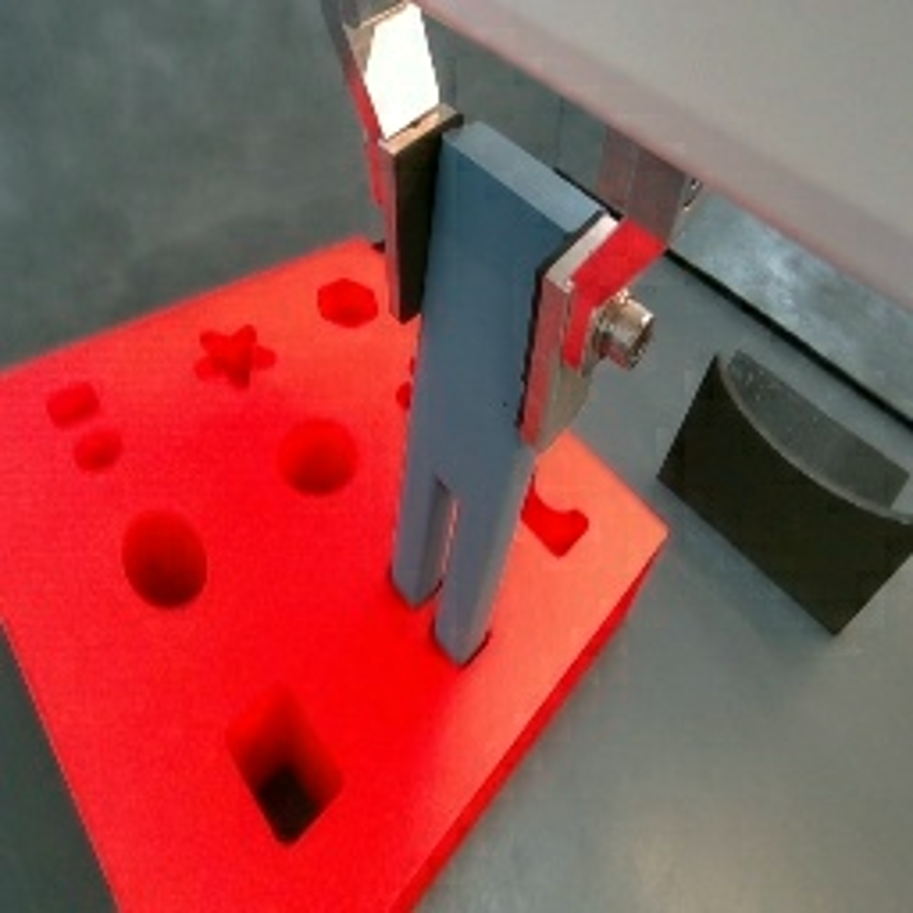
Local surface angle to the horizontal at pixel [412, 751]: 1°
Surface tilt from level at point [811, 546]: 89°
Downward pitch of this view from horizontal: 42°
